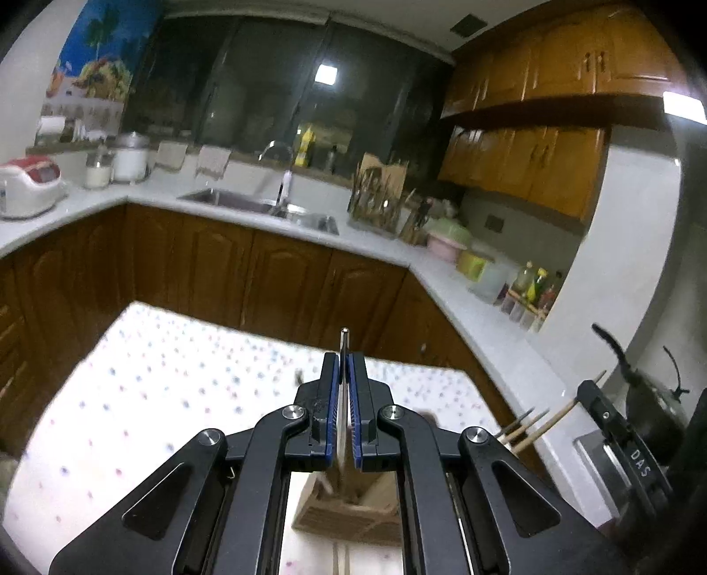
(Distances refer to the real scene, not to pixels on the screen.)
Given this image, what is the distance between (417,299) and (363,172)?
30.90 inches

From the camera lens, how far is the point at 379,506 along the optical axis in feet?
0.59

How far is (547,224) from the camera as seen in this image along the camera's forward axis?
100.8cm

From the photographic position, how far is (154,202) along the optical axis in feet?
3.21

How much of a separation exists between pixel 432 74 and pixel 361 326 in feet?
5.93

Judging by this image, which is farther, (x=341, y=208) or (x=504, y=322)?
(x=341, y=208)

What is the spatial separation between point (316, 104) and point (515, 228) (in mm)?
1429

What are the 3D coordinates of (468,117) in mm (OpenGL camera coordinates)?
(737, 997, -1213)

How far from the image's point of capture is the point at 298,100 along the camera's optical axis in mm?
1447

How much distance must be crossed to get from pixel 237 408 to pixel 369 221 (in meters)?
1.31

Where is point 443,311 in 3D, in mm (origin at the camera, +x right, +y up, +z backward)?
(341, -67, -856)

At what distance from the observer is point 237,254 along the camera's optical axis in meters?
1.13

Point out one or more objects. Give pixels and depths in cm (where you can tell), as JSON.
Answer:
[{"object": "thin metal utensil", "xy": [343, 341]}, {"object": "wooden holder", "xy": [349, 504], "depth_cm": 17.4}, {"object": "dotted counter", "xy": [155, 376], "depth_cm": 33.1}]

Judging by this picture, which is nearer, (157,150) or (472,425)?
(472,425)

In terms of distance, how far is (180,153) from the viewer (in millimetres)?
1330

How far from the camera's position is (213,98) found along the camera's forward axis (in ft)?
4.48

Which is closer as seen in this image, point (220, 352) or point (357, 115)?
point (220, 352)

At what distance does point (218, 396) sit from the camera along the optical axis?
0.35 metres
